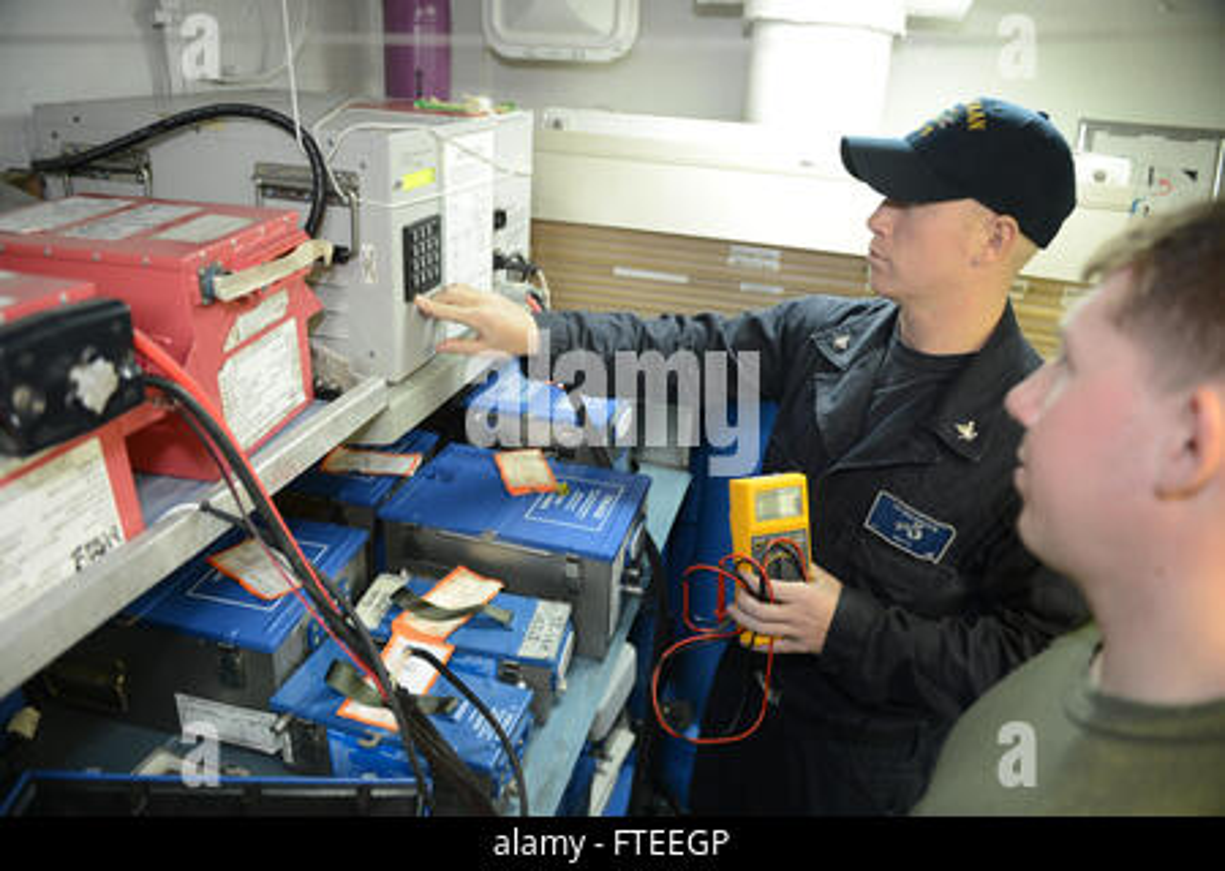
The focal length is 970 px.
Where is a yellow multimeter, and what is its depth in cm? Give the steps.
Location: (771, 529)
Endpoints: (763, 646), (771, 474)
Apparent span = sqrt((771 - 763)^2 + (646 - 474)^2) = 172 px
Real span: about 20.8 cm
Depth = focal length * real span / apparent span = 970 * 20.8 / 172 = 117.3 cm
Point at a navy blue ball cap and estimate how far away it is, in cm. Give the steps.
Location: (975, 164)
Endpoints: (842, 148), (1073, 175)
Apparent span = sqrt((1073 - 842)^2 + (175 - 148)^2) = 233 px
Real span: about 26.6 cm
Depth = focal length * real span / apparent span = 970 * 26.6 / 233 = 110.7 cm
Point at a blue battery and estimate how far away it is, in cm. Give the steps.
Location: (213, 643)
Endpoints: (69, 698), (363, 562)
Apparent span = sqrt((363 - 69)^2 + (698 - 562)^2) = 324 px
Real span: about 34.3 cm
Depth = focal length * real span / apparent span = 970 * 34.3 / 324 = 102.7 cm
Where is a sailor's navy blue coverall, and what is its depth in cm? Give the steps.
Location: (880, 553)
Endpoints: (842, 298), (891, 809)
Apparent span = sqrt((891 - 842)^2 + (809 - 298)^2) = 513 px
Real span: about 63.1 cm
Depth = focal length * real span / apparent span = 970 * 63.1 / 513 = 119.3 cm
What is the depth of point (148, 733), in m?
1.065
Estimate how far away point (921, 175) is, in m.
1.149
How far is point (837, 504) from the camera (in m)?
1.232
